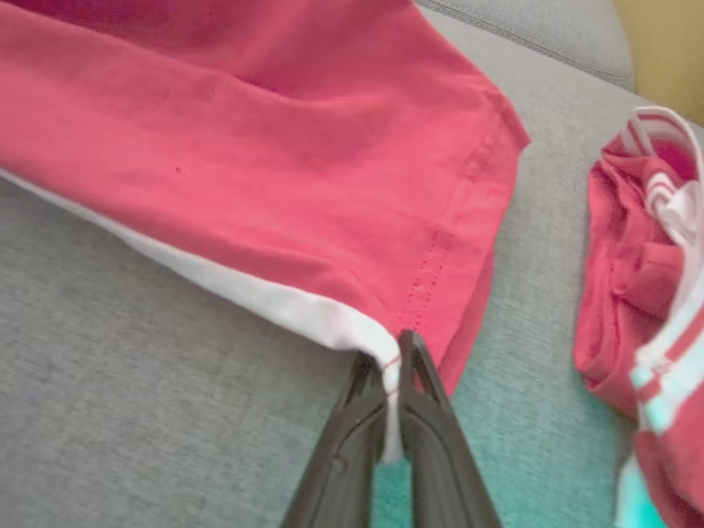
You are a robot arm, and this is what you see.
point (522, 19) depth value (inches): 18.9
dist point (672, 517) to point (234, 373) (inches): 4.5
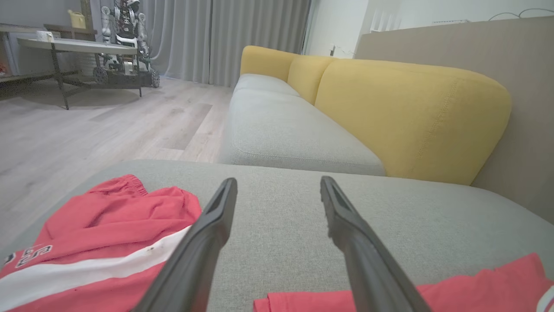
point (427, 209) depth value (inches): 16.1
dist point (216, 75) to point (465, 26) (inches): 130.5
